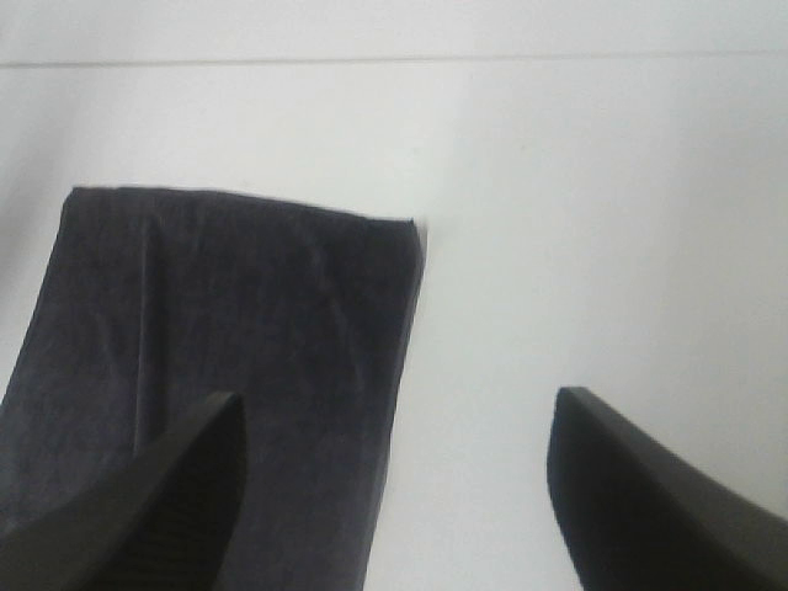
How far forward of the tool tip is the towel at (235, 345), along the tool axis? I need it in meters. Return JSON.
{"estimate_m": 0.303}
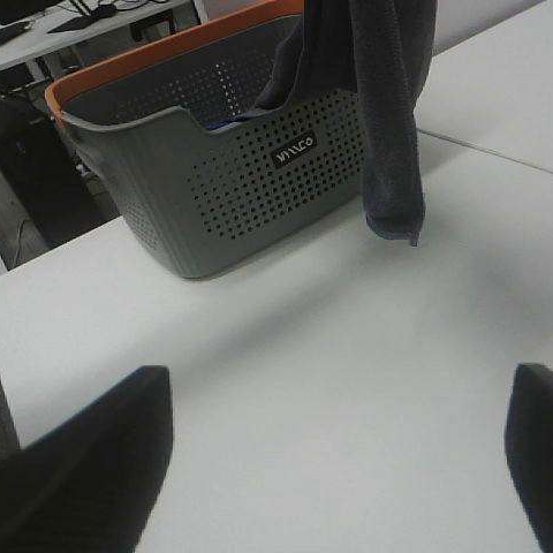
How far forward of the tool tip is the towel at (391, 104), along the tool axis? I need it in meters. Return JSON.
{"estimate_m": 0.244}
